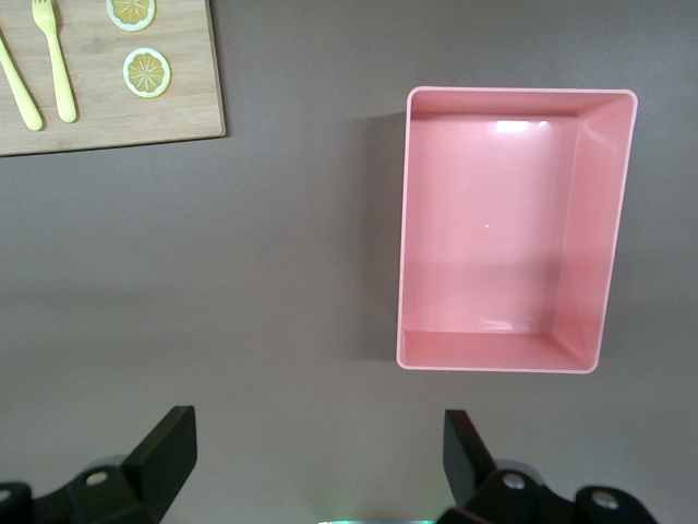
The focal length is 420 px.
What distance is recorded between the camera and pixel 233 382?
2.042 feet

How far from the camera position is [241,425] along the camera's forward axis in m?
0.637

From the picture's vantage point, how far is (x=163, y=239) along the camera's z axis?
580 mm

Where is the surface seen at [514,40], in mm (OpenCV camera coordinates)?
(199, -272, 511)

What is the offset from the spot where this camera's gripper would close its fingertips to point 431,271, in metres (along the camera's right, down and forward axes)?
(0.119, -0.050, 0.411)

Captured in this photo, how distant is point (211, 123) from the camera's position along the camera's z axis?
0.538 metres

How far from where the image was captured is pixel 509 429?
622 mm

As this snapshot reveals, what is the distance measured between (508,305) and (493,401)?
14.7cm

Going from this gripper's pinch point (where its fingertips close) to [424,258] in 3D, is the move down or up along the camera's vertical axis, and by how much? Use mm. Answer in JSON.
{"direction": "up", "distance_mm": 67}

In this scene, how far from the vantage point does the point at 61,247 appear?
587 mm

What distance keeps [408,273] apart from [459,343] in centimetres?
11.5

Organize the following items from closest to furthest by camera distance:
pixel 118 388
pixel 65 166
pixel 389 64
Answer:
pixel 389 64 → pixel 65 166 → pixel 118 388

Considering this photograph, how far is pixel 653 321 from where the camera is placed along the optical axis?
1.898ft

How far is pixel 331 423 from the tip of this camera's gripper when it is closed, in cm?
50.0

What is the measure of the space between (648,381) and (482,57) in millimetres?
504

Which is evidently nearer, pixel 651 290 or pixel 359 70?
pixel 359 70

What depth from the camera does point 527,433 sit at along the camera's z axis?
62.3 cm

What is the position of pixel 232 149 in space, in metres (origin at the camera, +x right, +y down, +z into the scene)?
(-0.155, -0.150, 0.551)

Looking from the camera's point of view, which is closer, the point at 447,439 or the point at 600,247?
the point at 447,439

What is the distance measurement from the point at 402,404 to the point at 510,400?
0.516 ft

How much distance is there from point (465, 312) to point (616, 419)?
0.925 feet

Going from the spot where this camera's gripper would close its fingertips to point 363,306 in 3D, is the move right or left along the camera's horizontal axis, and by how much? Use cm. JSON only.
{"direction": "right", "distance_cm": 2.8}

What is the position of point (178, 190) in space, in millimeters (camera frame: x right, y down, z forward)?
(-233, -98, 565)

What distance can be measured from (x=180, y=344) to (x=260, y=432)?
0.589 feet

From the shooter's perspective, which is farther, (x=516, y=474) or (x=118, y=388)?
(x=118, y=388)

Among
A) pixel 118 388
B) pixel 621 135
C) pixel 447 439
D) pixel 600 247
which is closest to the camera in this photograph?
pixel 447 439

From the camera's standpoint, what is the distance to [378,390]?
617mm
